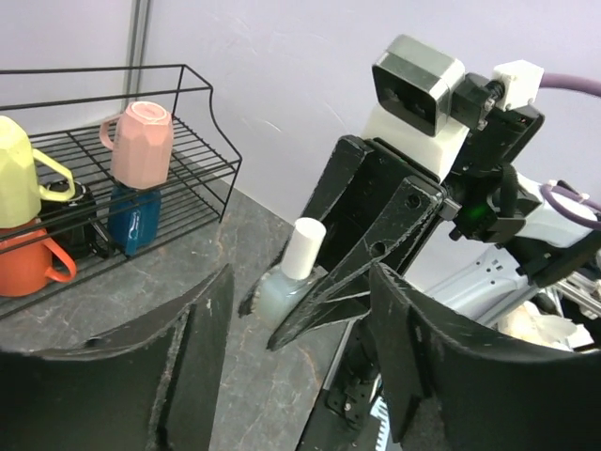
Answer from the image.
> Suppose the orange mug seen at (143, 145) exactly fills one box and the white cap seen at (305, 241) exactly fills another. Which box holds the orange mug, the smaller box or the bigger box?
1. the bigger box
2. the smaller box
1.
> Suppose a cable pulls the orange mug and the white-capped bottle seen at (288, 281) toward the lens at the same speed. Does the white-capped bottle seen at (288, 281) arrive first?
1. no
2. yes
2.
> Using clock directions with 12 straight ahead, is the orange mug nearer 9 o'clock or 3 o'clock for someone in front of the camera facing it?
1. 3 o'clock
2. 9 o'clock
1.
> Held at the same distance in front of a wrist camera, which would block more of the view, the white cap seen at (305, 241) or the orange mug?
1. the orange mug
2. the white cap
1.
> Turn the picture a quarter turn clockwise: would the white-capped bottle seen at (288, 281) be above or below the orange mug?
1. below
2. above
1.
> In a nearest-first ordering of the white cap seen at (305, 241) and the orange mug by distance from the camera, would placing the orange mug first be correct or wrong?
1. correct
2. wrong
2.
